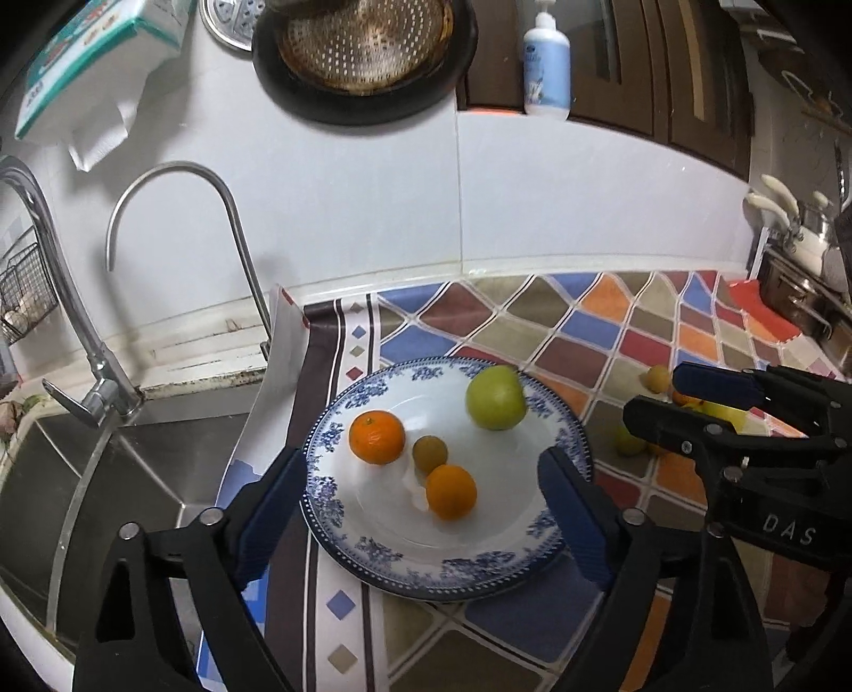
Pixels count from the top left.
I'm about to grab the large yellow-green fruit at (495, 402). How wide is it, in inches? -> Around 1.8in
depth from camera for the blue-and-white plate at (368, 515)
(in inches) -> Around 8.0in
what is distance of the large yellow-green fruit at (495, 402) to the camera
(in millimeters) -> Around 234mm
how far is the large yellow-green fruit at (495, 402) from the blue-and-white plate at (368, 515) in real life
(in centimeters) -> Around 12.1cm
